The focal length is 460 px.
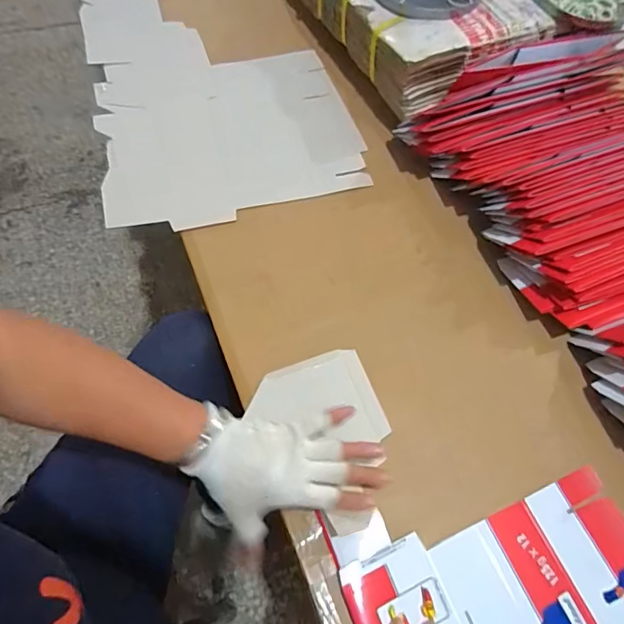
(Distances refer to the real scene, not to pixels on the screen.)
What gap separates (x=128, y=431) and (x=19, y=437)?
1068mm

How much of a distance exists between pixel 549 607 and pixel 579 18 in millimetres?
781

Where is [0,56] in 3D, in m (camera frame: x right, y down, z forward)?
(-1.327, -1.090, 2.080)

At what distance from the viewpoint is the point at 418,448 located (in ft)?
1.584

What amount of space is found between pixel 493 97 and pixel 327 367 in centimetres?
44.4

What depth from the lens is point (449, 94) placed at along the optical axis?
63.7 centimetres

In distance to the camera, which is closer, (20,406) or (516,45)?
(20,406)

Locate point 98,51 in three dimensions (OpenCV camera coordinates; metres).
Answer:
(-0.363, -0.445, 0.820)

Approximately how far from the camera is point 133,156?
0.698 m

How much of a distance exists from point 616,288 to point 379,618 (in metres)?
0.446

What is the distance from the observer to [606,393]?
484 millimetres

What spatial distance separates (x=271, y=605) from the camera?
3.335 feet

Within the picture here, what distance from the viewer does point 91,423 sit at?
14.28 inches

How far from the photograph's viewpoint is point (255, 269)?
1.941 feet

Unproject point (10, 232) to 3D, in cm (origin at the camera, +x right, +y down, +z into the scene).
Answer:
(-97.0, -25.6, 156.2)

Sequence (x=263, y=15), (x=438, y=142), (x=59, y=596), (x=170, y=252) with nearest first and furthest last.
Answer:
(x=59, y=596), (x=438, y=142), (x=263, y=15), (x=170, y=252)

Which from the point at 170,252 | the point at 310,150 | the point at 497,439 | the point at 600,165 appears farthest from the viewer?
the point at 170,252

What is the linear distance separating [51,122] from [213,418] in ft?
6.013

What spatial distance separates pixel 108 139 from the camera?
2.358 feet

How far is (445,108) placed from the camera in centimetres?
62.1

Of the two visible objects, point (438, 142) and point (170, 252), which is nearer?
point (438, 142)

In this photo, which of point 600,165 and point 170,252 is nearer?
point 600,165

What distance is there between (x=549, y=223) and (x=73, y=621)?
560mm
